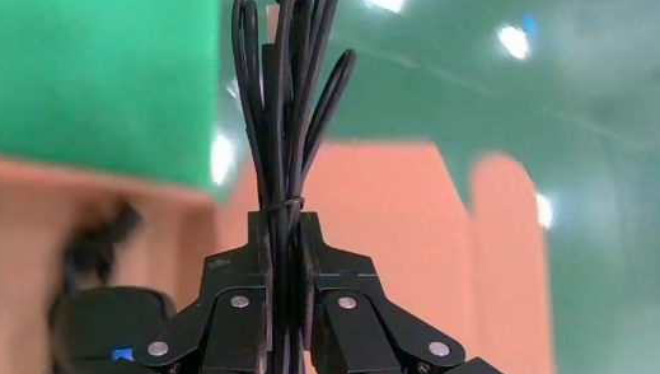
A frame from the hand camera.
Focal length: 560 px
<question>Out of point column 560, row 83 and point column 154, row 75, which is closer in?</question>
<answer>point column 154, row 75</answer>
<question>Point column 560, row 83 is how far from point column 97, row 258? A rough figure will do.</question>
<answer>about 64 inches</answer>
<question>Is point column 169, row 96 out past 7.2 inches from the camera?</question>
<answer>yes</answer>
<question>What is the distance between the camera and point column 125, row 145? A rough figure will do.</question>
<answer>about 15 inches</answer>
